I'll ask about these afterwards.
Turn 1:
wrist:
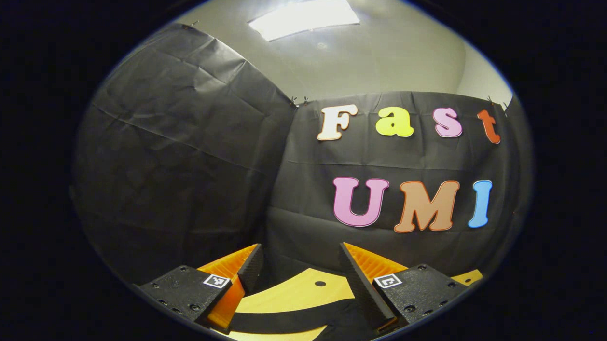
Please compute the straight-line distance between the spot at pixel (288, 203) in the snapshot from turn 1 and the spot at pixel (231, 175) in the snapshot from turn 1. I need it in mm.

421

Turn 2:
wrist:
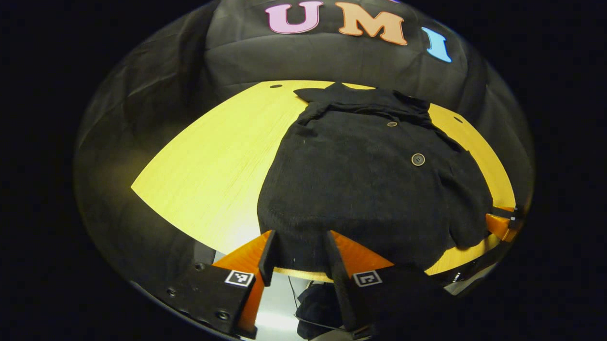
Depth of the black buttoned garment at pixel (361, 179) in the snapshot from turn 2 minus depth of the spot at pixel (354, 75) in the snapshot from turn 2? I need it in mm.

-394

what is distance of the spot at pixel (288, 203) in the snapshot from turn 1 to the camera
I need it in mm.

943

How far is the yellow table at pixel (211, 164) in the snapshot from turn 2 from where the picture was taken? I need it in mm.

221

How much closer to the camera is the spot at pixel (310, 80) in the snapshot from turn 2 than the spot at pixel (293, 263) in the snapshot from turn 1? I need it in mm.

132

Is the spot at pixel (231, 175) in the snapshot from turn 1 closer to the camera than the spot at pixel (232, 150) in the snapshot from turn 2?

No

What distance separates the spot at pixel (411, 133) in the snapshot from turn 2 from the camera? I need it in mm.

245

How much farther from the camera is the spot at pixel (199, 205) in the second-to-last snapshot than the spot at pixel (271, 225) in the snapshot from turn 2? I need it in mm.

365

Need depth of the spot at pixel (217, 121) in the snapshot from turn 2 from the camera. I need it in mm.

330

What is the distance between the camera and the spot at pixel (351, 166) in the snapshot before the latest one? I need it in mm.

846

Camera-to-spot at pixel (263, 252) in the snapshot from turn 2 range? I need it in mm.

93

